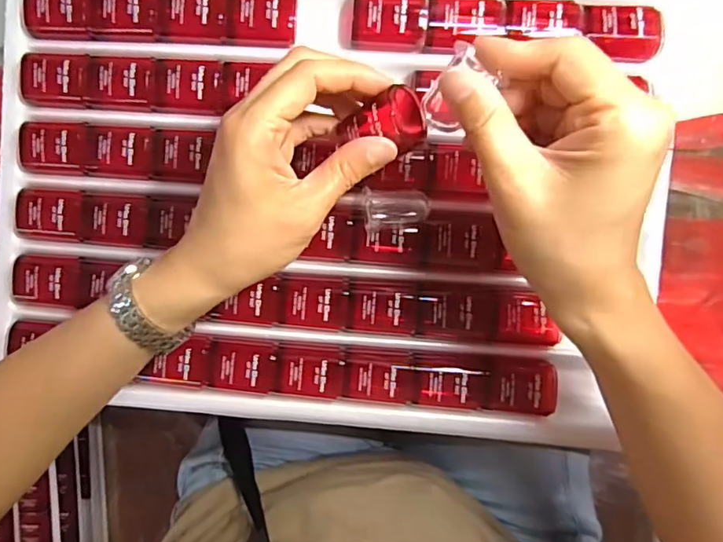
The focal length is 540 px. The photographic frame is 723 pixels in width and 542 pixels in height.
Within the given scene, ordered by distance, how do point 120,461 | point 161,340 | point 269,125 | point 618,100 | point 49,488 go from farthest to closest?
point 120,461 → point 49,488 → point 161,340 → point 269,125 → point 618,100

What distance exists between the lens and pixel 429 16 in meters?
0.308

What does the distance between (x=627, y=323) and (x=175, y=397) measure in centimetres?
23.8

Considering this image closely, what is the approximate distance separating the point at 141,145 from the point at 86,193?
45 mm

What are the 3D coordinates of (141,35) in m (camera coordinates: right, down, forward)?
(-0.131, -0.140, 0.302)

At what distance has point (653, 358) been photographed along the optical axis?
0.246m

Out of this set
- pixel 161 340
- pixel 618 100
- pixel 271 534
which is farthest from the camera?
pixel 271 534

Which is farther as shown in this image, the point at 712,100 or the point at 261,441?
the point at 261,441

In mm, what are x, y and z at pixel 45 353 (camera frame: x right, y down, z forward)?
(-153, 40, 246)

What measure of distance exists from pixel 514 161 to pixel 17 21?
0.298 meters

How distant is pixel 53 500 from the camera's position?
0.574 meters

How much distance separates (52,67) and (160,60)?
65 millimetres

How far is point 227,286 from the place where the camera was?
0.821 feet

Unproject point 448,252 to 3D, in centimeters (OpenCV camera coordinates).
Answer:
(4.7, -1.1, 32.0)

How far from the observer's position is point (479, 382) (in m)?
0.327

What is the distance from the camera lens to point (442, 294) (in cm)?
32.4

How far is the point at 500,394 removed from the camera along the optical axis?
1.075 feet

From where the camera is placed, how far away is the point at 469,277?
323 millimetres

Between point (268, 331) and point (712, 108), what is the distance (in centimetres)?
31.4

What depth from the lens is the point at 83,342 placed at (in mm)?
244

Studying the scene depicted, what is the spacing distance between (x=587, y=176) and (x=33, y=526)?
2.155ft

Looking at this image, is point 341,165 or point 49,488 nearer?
point 341,165

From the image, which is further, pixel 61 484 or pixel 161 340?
pixel 61 484
